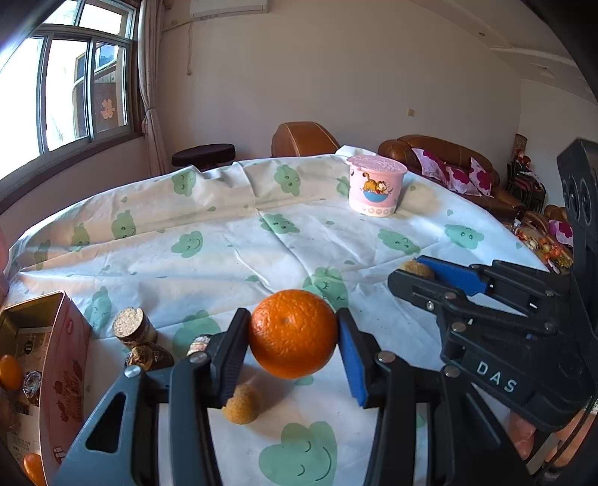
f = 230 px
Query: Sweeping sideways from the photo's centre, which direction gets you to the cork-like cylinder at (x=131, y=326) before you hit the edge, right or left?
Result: Left.
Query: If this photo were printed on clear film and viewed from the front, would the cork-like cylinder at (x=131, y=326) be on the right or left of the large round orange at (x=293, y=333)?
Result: Left.
